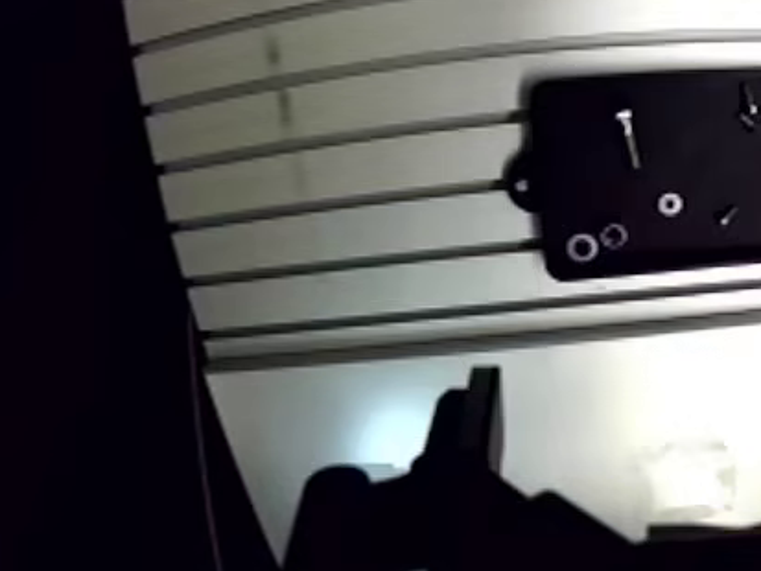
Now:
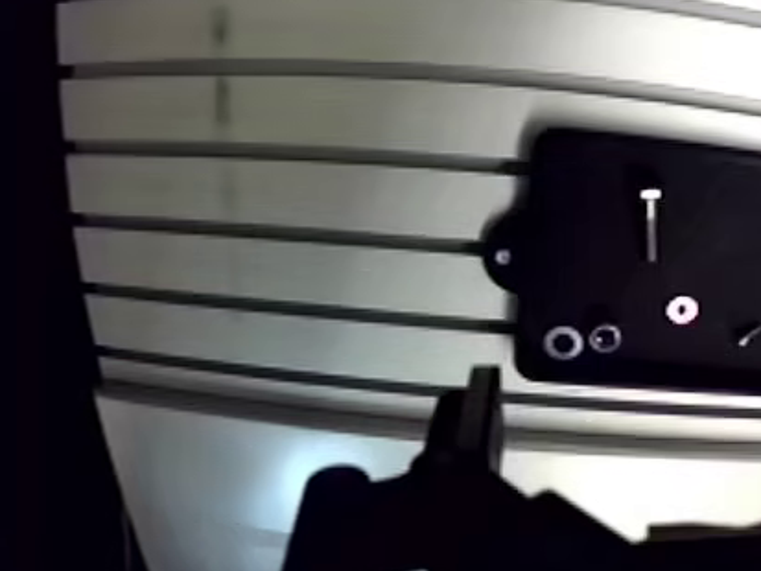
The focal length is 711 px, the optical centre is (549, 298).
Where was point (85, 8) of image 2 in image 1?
[157, 57]
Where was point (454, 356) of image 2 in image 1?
[499, 275]
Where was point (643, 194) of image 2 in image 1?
[618, 115]
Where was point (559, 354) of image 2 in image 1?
[580, 257]
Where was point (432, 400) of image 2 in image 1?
[487, 317]
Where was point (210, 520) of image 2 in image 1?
[315, 466]
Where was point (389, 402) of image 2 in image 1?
[454, 326]
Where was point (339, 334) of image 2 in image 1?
[405, 275]
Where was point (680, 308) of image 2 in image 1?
[669, 203]
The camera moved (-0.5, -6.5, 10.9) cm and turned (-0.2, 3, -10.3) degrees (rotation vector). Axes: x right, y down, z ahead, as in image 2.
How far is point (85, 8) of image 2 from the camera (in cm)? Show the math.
Match in image 1: (157, 57)
Lens distortion: too large to triangulate
Depth by eye ~ 33.6 cm
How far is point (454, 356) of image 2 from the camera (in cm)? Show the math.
Match in image 1: (499, 275)
Lens distortion: small
Without the rotation = (499, 275) rotated by (0.2, -3, 10.3) degrees = (467, 260)
Disparity in y = 260 - 356 = -96 px
Pixels from centre = 260 - 298 = -38 px
Depth = (focal length * move down - pixels from centre * move ahead) / disparity = (711 * (-6.5) - (-38) * 10.9) / (-96) = (-4621.5 - (-414.2)) / (-96) = -4207.3 / (-96) = 43.8 cm
